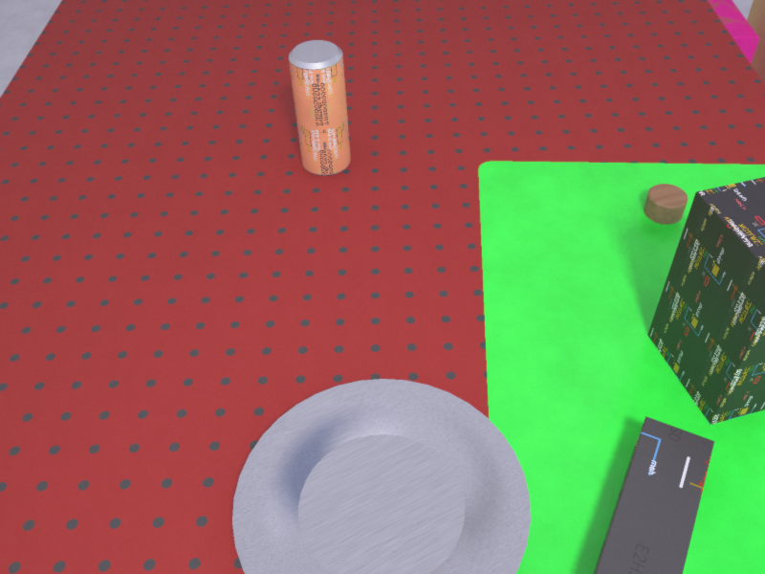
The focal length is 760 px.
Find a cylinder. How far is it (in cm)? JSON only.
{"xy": [666, 204], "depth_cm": 72.9}
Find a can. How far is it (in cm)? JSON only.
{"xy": [320, 106], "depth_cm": 74.9}
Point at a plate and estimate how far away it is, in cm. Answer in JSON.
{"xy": [382, 487], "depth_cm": 54.9}
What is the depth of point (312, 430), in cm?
57.7
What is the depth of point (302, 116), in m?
0.764
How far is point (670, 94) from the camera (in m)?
0.906
